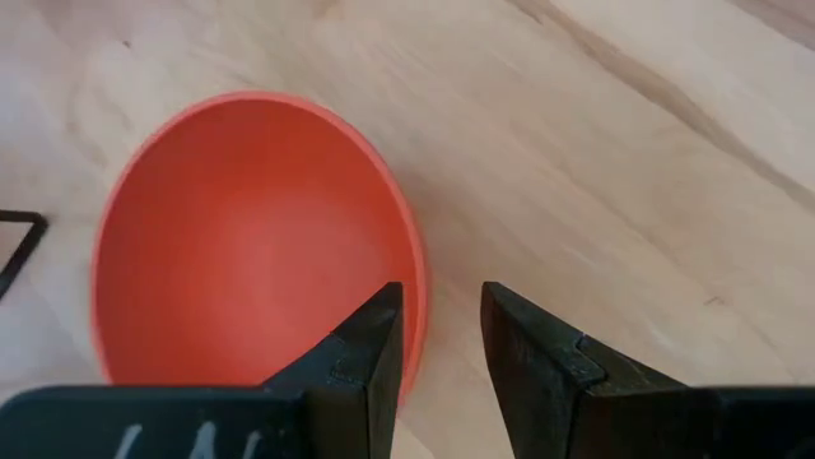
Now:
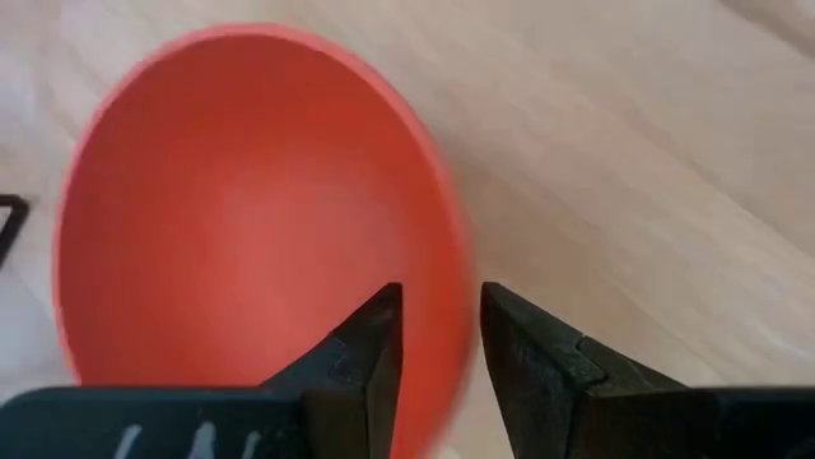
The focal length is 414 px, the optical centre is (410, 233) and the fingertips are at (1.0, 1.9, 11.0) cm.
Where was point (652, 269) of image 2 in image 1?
[573, 283]
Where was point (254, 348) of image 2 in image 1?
[253, 350]
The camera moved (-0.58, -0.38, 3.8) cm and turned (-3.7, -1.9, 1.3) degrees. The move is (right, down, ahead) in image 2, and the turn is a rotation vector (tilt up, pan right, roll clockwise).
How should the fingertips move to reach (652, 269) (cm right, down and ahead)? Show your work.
Same point in image 1: (573, 283)
Lens distortion: small
Corrected for the turn = (573, 283) rotated by (3.7, 1.9, -1.3) degrees = (589, 253)
Parallax in x = 589 − 652 = -63 px
Pixels from centre = 589 − 410 = 179 px
Depth = (focal length × move right − pixels from centre × move ahead) / parallax = (414 × (-0.58) − 179 × 3.8) / (-63) = (-240.12 − 680.2) / (-63) = -920.32 / (-63) = 14.6 cm
Right of the camera = (x − centre x) × depth / focal length = (652 − 410) × 14.6 / 414 = 8.5 cm
Down from the camera = (y − centre y) × depth / focal length = (269 − 233) × 14.6 / 414 = 1.3 cm
From the fingertips = (right, down, depth) − fingertips = (8.5, 1.3, 14.6) − (1.0, 1.9, 11.0) = (7.5, -0.6, 3.6) cm
Would the fingertips close on that exact spot? no
